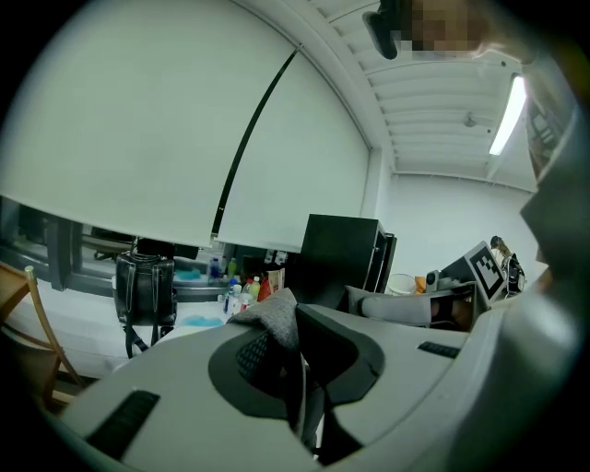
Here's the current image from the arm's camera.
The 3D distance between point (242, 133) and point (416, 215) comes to 297.6 centimetres.
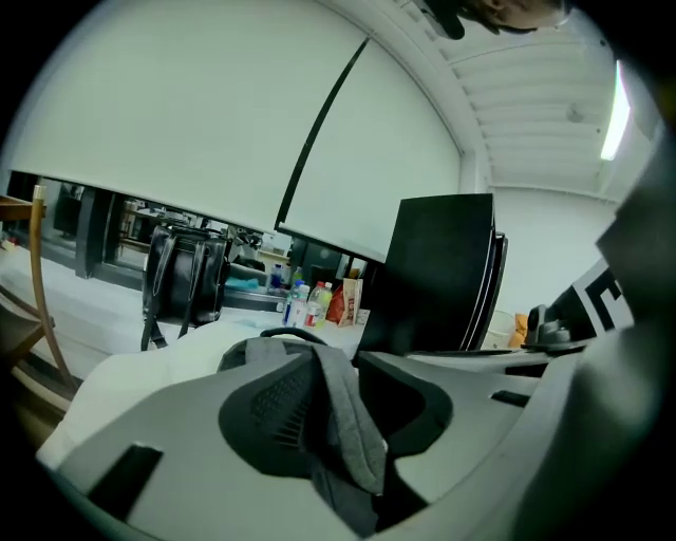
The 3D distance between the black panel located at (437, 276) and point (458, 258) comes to 8.4 centimetres.
